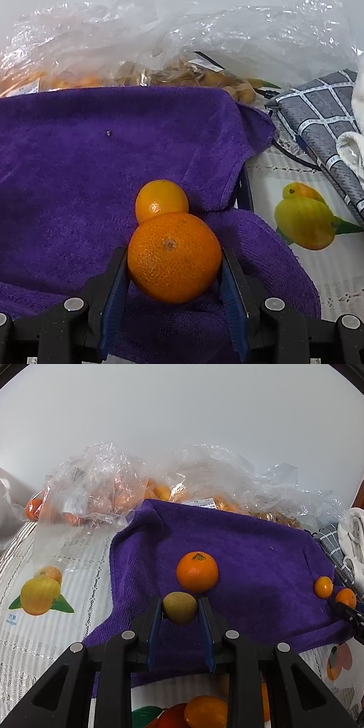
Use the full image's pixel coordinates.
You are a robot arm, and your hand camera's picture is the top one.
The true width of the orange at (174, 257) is 3.9 centimetres.
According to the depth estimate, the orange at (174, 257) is 9.8 centimetres from the camera.
